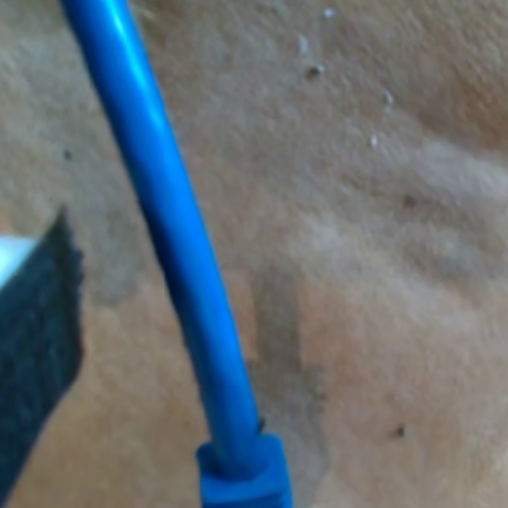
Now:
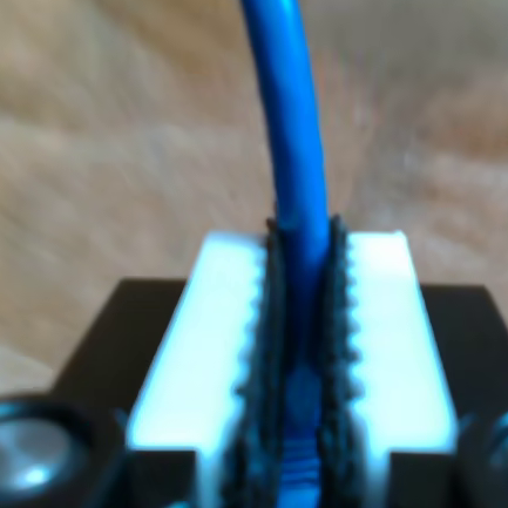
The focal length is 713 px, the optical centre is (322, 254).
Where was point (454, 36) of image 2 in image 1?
out of view
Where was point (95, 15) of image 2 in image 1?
out of view
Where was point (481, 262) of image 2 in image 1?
[476, 315]
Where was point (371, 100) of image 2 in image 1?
[340, 18]
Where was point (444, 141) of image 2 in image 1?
[451, 109]
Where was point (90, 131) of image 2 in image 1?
out of view
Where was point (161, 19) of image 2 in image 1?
out of view
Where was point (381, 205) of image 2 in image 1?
[332, 205]
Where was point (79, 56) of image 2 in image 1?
out of view
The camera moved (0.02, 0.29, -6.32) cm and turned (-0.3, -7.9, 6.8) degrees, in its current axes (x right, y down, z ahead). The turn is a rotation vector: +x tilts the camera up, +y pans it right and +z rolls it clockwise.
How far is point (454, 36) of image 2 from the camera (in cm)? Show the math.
Same point in image 1: out of view, so can't triangulate
Estimated depth ≈ 14.0 cm
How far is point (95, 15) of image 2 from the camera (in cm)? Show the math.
Same point in image 1: out of view, so can't triangulate
Estimated depth ≈ 14.3 cm
